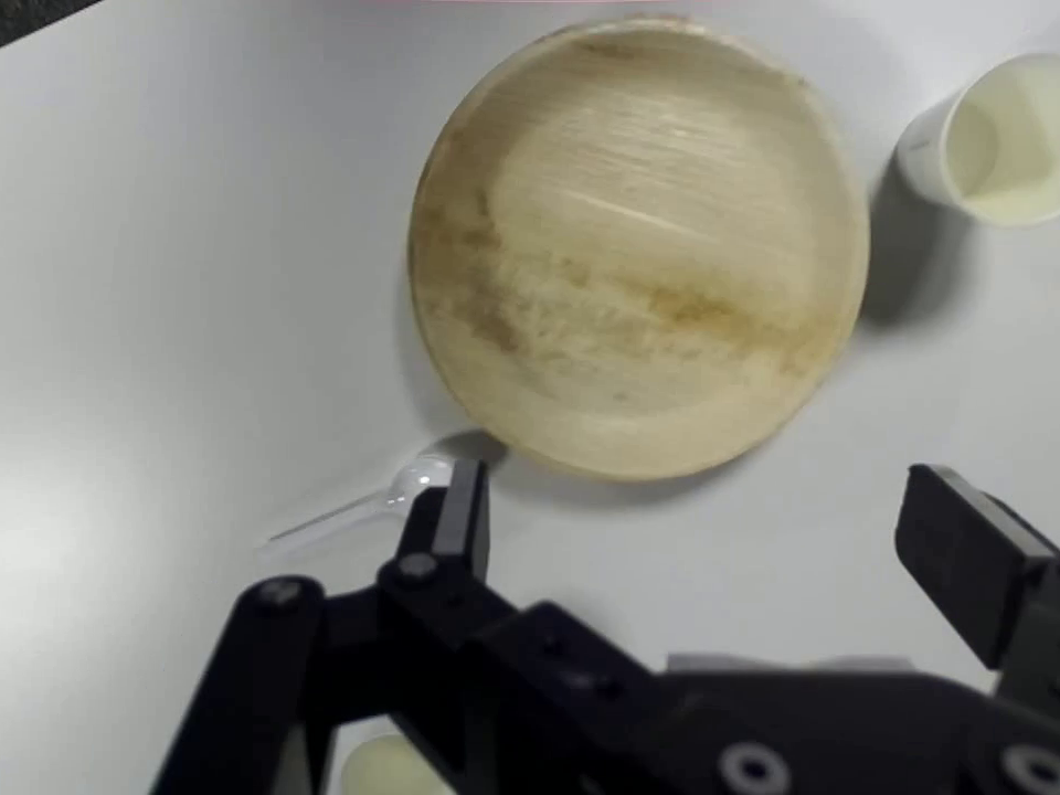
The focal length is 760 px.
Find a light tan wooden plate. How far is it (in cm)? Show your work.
Pixel: (638, 216)
Opposite edges: (543, 461), (729, 42)
Span in the image = √((729 − 543)² + (461 − 42)²) = 458 px
Actual span ≈ 25.1 cm
Distance = focal length × actual span ÷ span in the image = 760 × 25.1 ÷ 458 = 41.7 cm
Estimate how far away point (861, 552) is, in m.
0.50
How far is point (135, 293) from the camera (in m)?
0.50
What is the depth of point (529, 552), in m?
0.52
